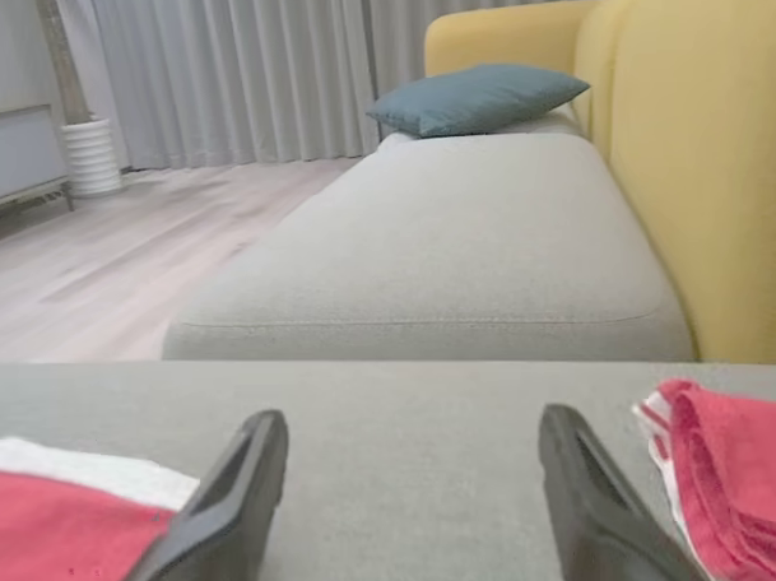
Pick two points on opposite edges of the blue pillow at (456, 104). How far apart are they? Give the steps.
Real size ≈ 53.6 cm
Edges: (381, 122), (576, 77)
Size in pixels = sqrt((576 - 381)^2 + (122 - 77)^2) = 200 px
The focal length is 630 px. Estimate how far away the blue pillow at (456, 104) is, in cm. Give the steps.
Depth = focal length * real size / size in pixels = 630 * 53.6 / 200 = 168.8 cm
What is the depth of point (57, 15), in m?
3.067
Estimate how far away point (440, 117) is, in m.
1.568
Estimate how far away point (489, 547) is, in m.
0.259
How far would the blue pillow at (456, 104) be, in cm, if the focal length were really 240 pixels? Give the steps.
Depth = focal length * real size / size in pixels = 240 * 53.6 / 200 = 64.3 cm
